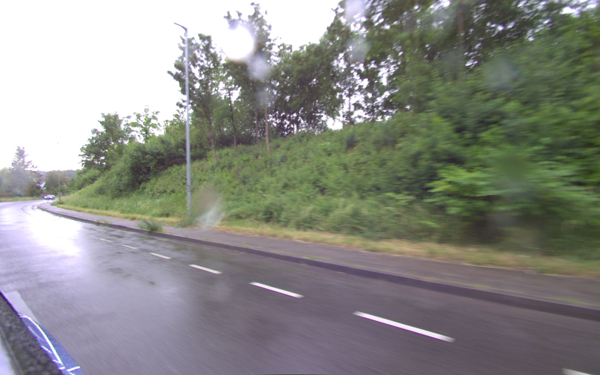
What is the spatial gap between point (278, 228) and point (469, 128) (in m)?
6.37

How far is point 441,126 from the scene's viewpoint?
792 cm

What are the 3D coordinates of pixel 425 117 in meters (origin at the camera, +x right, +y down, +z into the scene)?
(3.61, -1.88, 8.68)

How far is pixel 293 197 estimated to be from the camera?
38.0ft

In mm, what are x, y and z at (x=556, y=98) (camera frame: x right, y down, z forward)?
(5874, -1921, 7020)

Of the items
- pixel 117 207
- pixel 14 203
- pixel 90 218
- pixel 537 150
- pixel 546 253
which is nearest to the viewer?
pixel 546 253

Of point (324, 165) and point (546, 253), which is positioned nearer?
point (546, 253)

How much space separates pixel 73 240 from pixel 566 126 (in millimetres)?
13908

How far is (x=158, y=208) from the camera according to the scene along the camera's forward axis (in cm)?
1826

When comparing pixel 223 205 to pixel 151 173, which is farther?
pixel 151 173

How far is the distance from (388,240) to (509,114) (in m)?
4.19

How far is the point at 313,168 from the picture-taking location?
1284cm

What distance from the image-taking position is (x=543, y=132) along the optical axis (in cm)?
670

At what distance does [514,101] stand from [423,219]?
3362mm

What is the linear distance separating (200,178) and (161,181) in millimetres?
7942

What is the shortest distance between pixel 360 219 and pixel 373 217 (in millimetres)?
500

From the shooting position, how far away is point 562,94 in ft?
24.2

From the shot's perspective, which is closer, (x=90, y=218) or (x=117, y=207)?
(x=90, y=218)

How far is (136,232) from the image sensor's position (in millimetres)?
12305

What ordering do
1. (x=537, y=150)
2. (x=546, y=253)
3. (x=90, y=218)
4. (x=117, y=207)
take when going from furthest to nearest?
(x=117, y=207), (x=90, y=218), (x=537, y=150), (x=546, y=253)

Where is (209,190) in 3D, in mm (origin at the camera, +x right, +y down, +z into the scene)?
(-4664, 202, 16876)

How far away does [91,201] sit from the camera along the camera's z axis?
101ft

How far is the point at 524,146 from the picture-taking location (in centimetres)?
713
